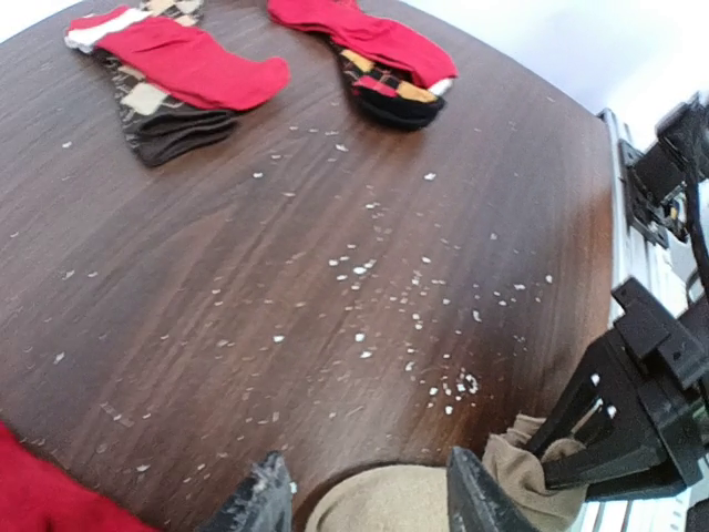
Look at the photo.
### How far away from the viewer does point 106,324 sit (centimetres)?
15.7 cm or so.

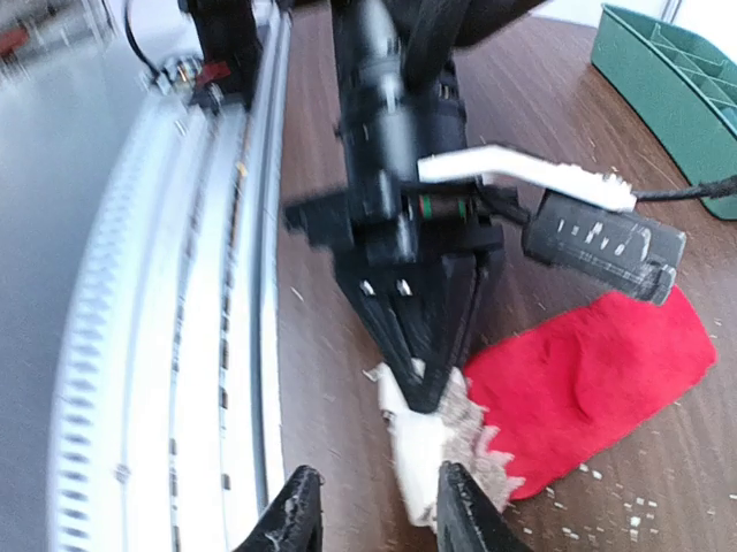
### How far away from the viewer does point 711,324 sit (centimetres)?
21.6 cm or so.

